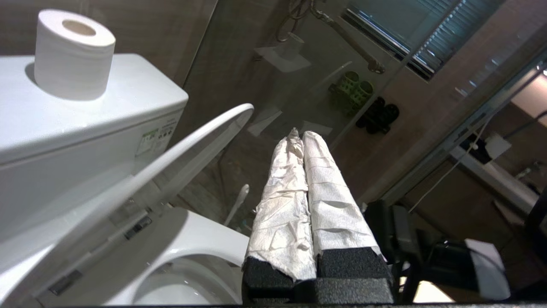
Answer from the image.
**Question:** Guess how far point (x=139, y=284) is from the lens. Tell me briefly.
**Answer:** Point (x=139, y=284) sits about 56 centimetres away.

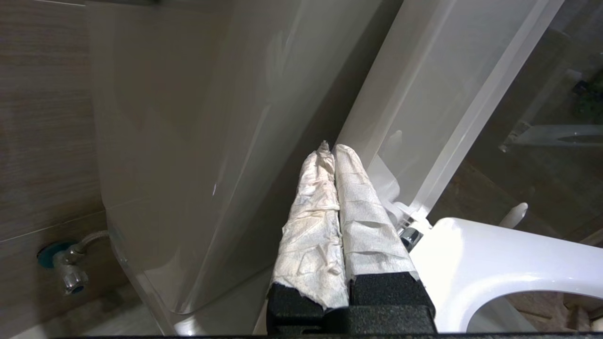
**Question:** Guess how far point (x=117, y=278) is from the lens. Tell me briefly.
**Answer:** Point (x=117, y=278) sits about 64 centimetres away.

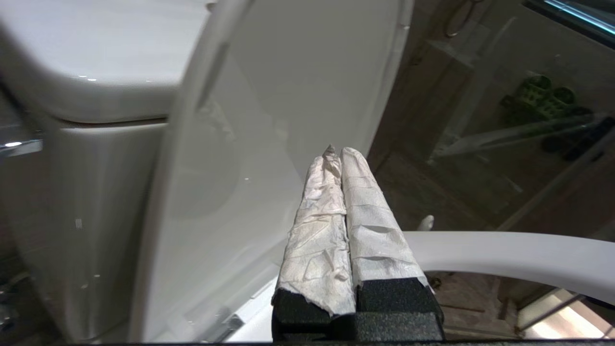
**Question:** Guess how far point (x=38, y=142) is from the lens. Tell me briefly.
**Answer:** Point (x=38, y=142) sits about 18 centimetres away.

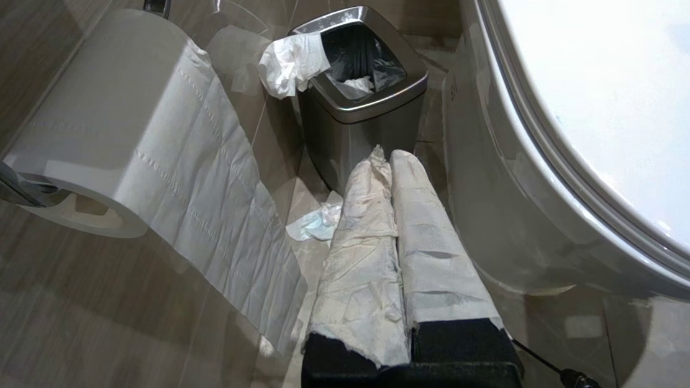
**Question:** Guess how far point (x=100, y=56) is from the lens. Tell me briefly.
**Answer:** Point (x=100, y=56) sits about 19 centimetres away.

